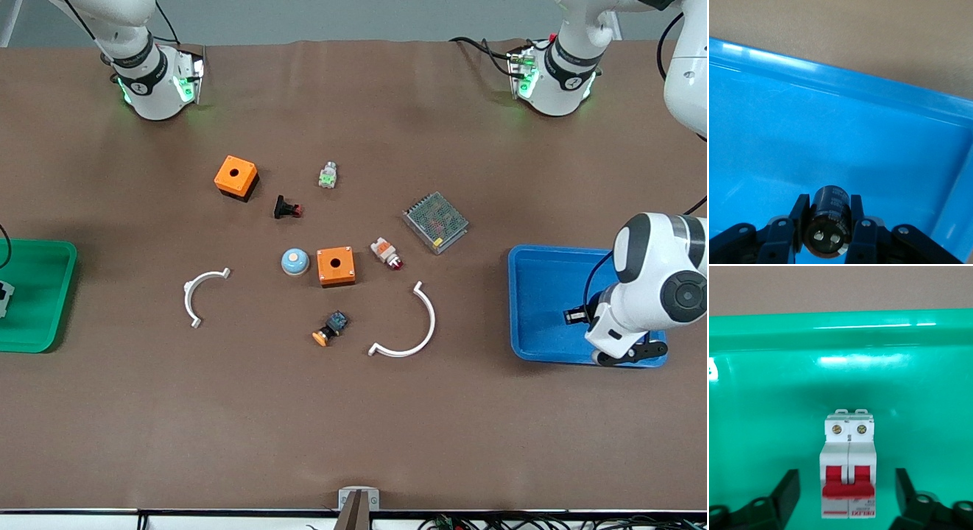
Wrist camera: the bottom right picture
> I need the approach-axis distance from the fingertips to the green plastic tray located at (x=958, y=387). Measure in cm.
3.4
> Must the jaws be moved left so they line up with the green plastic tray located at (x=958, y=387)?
No
